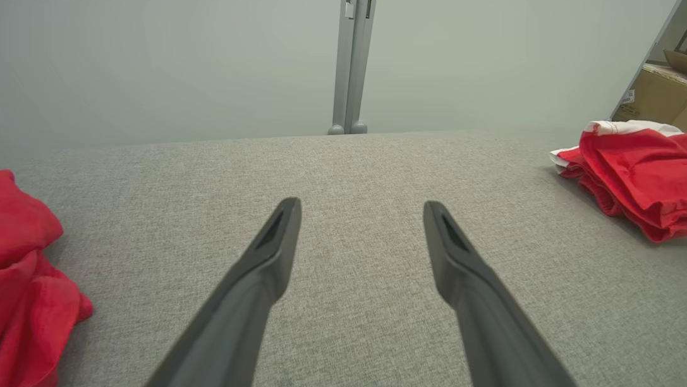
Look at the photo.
- straight-line distance the surface at (152,307) to the surface at (449,315) (centimeters): 17.2
- the surface at (449,315) camera range (centimeters): 18.4
- the surface at (513,329) distance to camera (centimeters): 6.3
- 3D distance between the surface at (320,327) and the surface at (289,222) (centimeters): 9.9
- camera depth of the surface at (320,327) (centimeters): 17.0
